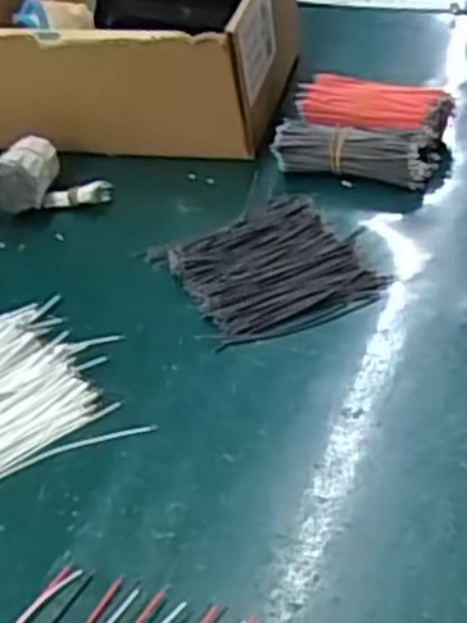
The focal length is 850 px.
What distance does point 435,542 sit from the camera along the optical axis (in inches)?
12.81

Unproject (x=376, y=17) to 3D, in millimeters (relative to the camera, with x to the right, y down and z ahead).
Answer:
(120, -237, 729)

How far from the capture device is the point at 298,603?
1.030 ft

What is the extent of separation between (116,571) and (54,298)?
196mm

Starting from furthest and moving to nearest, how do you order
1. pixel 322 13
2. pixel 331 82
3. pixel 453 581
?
pixel 322 13
pixel 331 82
pixel 453 581

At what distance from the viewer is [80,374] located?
436 millimetres

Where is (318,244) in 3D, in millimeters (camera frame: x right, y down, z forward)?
(49, -37, 487)

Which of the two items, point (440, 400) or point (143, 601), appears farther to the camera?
point (440, 400)

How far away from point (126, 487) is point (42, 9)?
1.488 ft

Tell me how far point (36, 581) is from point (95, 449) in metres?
0.074

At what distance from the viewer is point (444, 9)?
2.361ft

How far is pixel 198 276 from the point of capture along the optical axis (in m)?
0.480

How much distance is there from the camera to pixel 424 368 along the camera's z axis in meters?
0.405

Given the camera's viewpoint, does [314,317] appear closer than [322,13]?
Yes

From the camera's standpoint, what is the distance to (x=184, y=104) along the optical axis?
572 millimetres

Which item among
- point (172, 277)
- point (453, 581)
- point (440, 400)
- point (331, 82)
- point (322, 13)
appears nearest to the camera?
point (453, 581)

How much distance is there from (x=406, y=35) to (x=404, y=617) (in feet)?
1.719

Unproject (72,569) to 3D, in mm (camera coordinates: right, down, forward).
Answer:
(-66, 106, 345)

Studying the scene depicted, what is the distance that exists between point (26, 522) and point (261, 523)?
104 millimetres

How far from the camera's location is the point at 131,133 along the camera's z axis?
604 mm

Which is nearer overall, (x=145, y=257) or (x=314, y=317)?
(x=314, y=317)

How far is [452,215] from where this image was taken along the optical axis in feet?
1.642

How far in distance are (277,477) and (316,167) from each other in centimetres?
24.7
